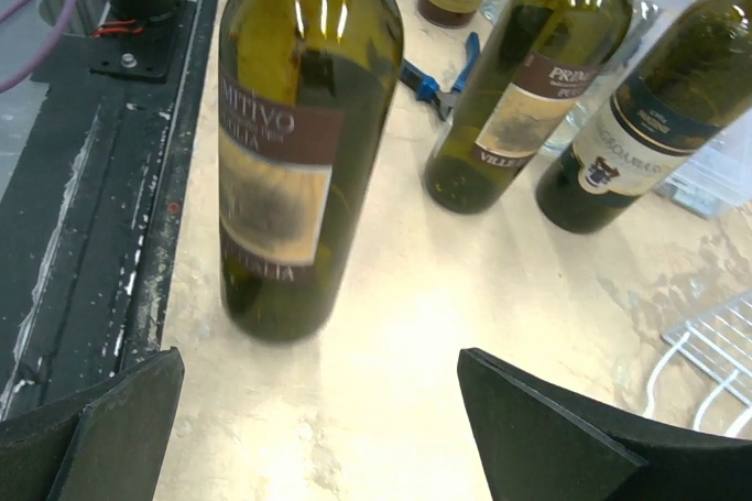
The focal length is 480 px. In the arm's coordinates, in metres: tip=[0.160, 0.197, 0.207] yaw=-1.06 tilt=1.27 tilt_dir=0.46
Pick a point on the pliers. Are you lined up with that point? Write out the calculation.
Pliers: pixel (421, 83)
Spot straight below the gripper: (277, 447)
Gap right in the image ≈ 0.133 m
Gap up in the image ≈ 0.346 m
Image right, in the arm's axes = (cos(yaw), sin(yaw)) = (cos(-1.06), sin(-1.06)) = (0.489, -0.872)
Image up, in the arm's axes = (-sin(yaw), cos(yaw)) = (0.872, 0.489)
Move = gap right × image right + gap up × image up = 0.133 × (0.489, -0.872) + 0.346 × (0.872, 0.489) = (0.367, 0.053) m
Goal = tip + move = (0.160, 0.197) + (0.367, 0.053) = (0.527, 0.250) m
Distance to move = √(0.367² + 0.053²) = 0.371 m
Lined up (within 0.02 m)? 0.371 ≥ 0.02, so no
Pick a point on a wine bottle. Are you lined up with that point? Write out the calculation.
Wine bottle: pixel (311, 35)
Spot straight below the gripper: (277, 447)
Gap right in the image ≈ -0.008 m, ignoring height (the point only appears right of the landing spot because of the viewpoint)
Gap up in the image ≈ 0.105 m
Image right, in the arm's axes = (cos(yaw), sin(yaw)) = (cos(-1.06), sin(-1.06)) = (0.489, -0.872)
Image up, in the arm's axes = (-sin(yaw), cos(yaw)) = (0.872, 0.489)
Move = gap right × image right + gap up × image up = -0.008 × (0.489, -0.872) + 0.105 × (0.872, 0.489) = (0.088, 0.058) m
Goal = tip + move = (0.160, 0.197) + (0.088, 0.058) = (0.248, 0.255) m
Distance to move = √(0.088² + 0.058²) = 0.105 m
Lined up (within 0.02 m)? 0.105 ≥ 0.02, so no
